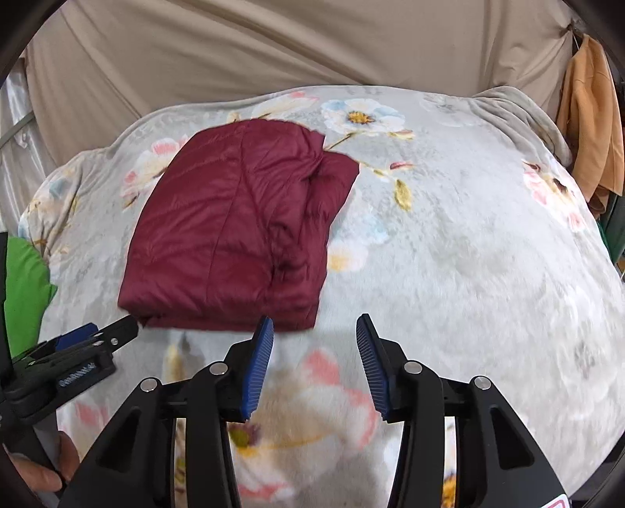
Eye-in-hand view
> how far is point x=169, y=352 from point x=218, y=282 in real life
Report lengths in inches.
4.7 inches
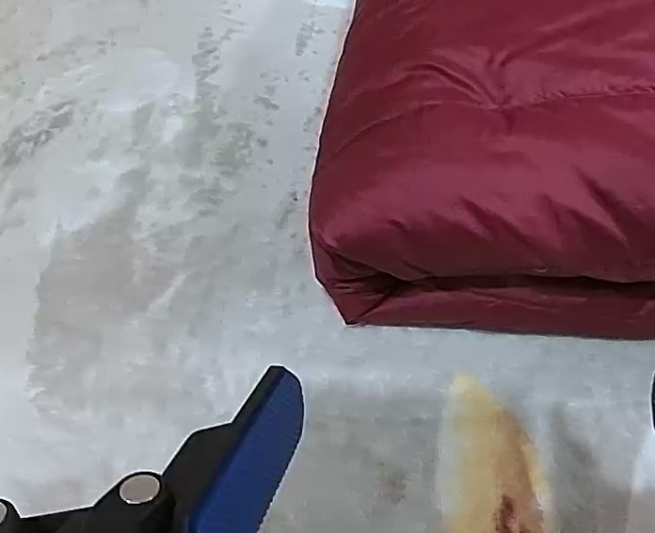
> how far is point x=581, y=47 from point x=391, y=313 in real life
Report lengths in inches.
4.8 inches
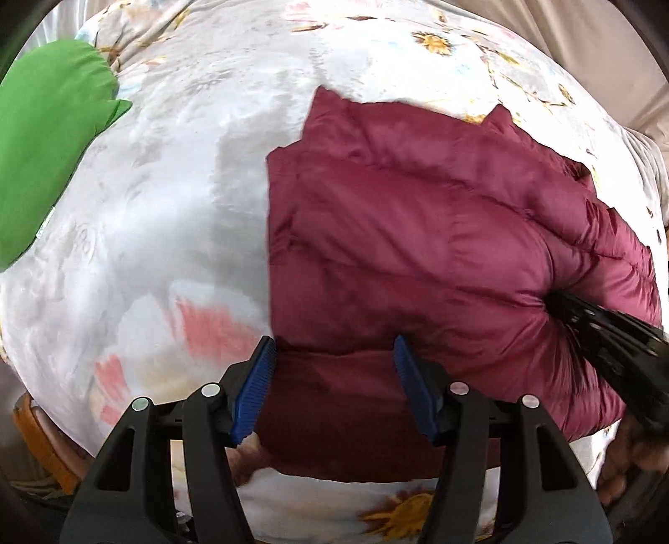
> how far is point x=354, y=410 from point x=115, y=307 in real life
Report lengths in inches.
7.1 inches
